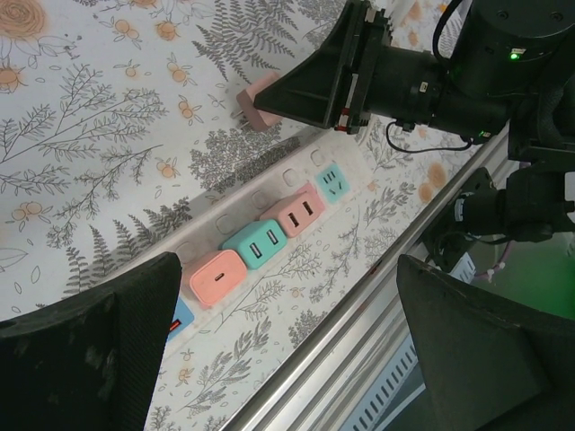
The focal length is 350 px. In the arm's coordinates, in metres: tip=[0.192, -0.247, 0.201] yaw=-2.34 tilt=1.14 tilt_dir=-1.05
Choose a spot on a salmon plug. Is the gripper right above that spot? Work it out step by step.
Salmon plug: at (216, 274)
Spot straight below the gripper: (203, 270)
Gap right in the picture: about 0.009 m
Gap up in the picture: about -0.002 m
Picture right, in the arm's axes = (cos(yaw), sin(yaw)) = (cos(-2.34), sin(-2.34)) = (-0.696, -0.718)
Picture up, in the arm's axes = (-sin(yaw), cos(yaw)) = (0.718, -0.696)
Move = gap right * picture right + gap up * picture up = 0.009 * (-0.696, -0.718) + (-0.002) * (0.718, -0.696) = (-0.008, -0.005) m
Goal = tip + move = (0.192, -0.247) + (-0.008, -0.005) = (0.184, -0.252) m
Length of the move = sqrt((-0.008)^2 + (-0.005)^2) = 0.009 m
Lined up (within 0.02 m)? 0.009 < 0.02, so yes
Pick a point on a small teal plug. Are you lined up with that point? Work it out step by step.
Small teal plug: at (331, 180)
Spot straight below the gripper: (203, 270)
Gap right in the picture: about 0.144 m
Gap up in the picture: about 0.099 m
Picture right, in the arm's axes = (cos(yaw), sin(yaw)) = (cos(-2.34), sin(-2.34)) = (-0.696, -0.718)
Picture up, in the arm's axes = (-sin(yaw), cos(yaw)) = (0.718, -0.696)
Move = gap right * picture right + gap up * picture up = 0.144 * (-0.696, -0.718) + 0.099 * (0.718, -0.696) = (-0.029, -0.172) m
Goal = tip + move = (0.192, -0.247) + (-0.029, -0.172) = (0.163, -0.419) m
Length of the move = sqrt((-0.029)^2 + (-0.172)^2) = 0.174 m
Lined up (within 0.02 m)? 0.174 >= 0.02, so no
